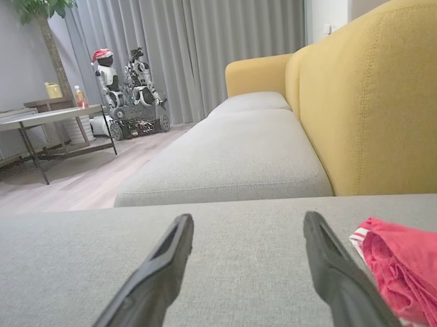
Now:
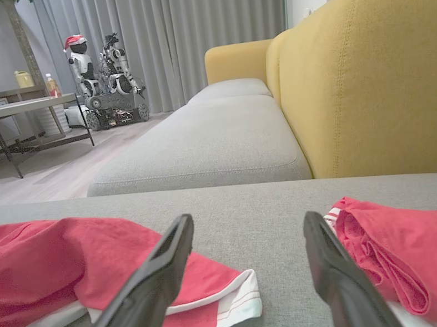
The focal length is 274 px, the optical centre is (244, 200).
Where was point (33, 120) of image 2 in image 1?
[60, 129]
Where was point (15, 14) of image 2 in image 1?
[47, 29]
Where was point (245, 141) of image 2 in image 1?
[267, 156]
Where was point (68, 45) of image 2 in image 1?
[95, 58]
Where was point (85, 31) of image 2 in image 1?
[112, 46]
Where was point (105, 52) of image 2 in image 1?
[130, 66]
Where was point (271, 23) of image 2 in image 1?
[290, 36]
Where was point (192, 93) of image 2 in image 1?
[212, 105]
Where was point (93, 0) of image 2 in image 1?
[120, 16]
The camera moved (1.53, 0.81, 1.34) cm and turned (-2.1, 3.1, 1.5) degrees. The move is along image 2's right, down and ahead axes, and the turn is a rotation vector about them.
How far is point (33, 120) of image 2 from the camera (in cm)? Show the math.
In image 1: (60, 129)
Lens distortion: too large to triangulate
Estimated depth ≈ 292.9 cm
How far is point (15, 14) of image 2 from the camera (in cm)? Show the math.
In image 1: (47, 29)
Lens distortion: too large to triangulate
Estimated depth ≈ 265.0 cm
